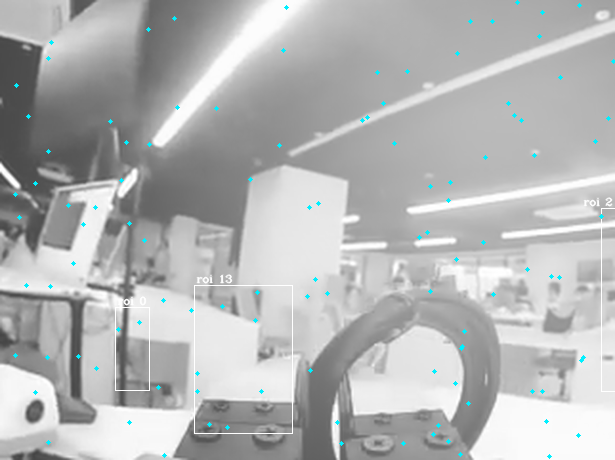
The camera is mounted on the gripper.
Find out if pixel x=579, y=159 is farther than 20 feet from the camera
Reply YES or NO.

NO

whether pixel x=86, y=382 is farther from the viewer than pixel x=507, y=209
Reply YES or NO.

NO

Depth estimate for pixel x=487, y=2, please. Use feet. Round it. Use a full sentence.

The distance between the lens and pixel x=487, y=2 is 7 feet.

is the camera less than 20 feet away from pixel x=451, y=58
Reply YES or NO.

YES

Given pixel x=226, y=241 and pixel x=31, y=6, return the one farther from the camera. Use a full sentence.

Between pixel x=226, y=241 and pixel x=31, y=6, the more distant from the lens is pixel x=226, y=241.

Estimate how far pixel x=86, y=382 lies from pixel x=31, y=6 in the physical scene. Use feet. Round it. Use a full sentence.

The distance from pixel x=31, y=6 to pixel x=86, y=382 is 8 feet.

